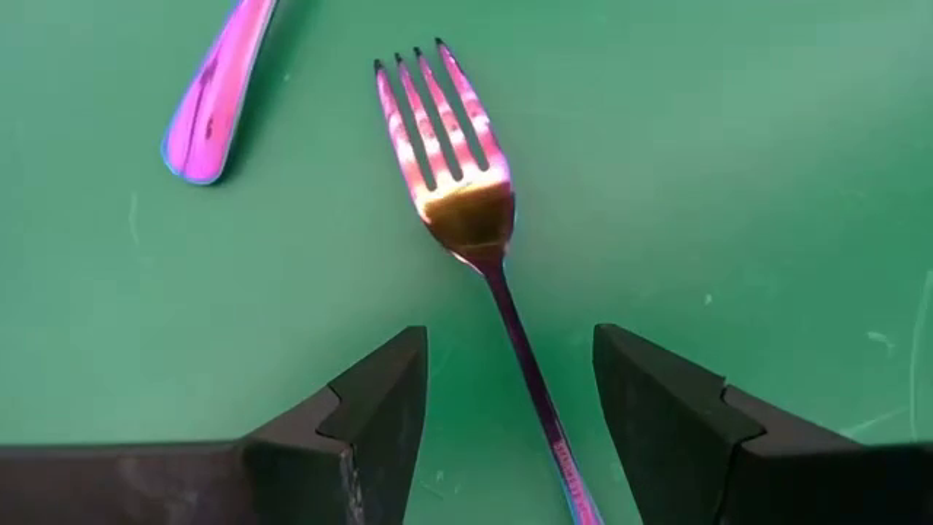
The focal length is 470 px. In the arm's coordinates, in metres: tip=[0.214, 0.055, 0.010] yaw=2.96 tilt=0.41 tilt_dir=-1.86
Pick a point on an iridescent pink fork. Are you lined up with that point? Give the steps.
Iridescent pink fork: pixel (467, 206)
Spot straight below the gripper: (503, 341)
Error right in the image: about -0.011 m
Error up in the image: about 0.037 m
Image right, in the arm's axes = (cos(yaw), sin(yaw)) = (cos(2.96), sin(2.96)) = (-0.984, 0.181)
Image up, in the arm's axes = (-sin(yaw), cos(yaw)) = (-0.181, -0.984)
Move = error right * image right + error up * image up = -0.011 * (-0.984, 0.181) + 0.037 * (-0.181, -0.984) = (0.004, -0.038) m
Target = tip + move = (0.214, 0.055) + (0.004, -0.038) = (0.218, 0.017) m
Length of the move = sqrt(0.004^2 + (-0.038)^2) = 0.038 m
Lined up (within 0.02 m)? 0.038 >= 0.02, so no
